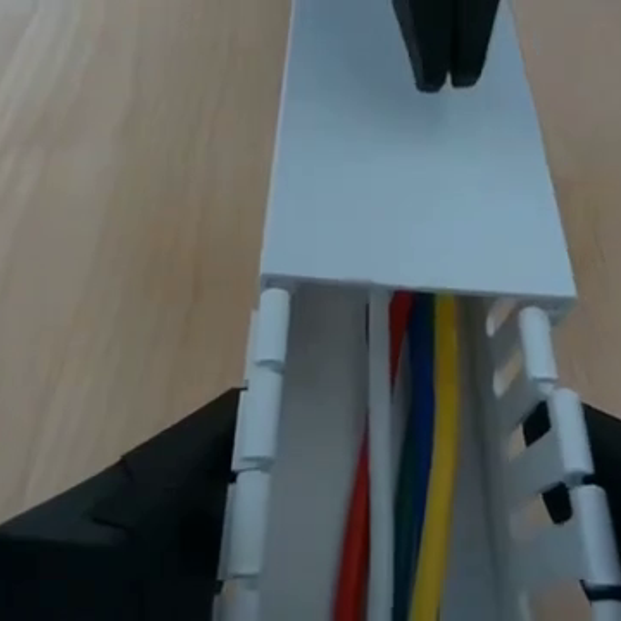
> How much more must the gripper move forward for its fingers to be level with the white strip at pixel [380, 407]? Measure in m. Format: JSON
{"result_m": 0.011}
